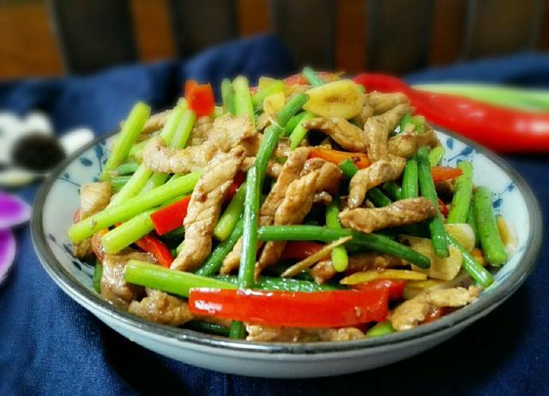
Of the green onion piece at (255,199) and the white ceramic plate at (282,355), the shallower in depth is the white ceramic plate.
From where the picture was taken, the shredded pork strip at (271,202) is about 14.8 inches away.
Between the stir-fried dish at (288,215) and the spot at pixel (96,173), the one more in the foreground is the stir-fried dish at (288,215).
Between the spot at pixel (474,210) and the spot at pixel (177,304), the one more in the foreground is the spot at pixel (177,304).
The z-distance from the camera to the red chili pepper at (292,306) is 13.5 inches.
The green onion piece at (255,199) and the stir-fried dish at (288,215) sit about 0.6 inches from each other.
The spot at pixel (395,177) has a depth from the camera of 15.5 inches.
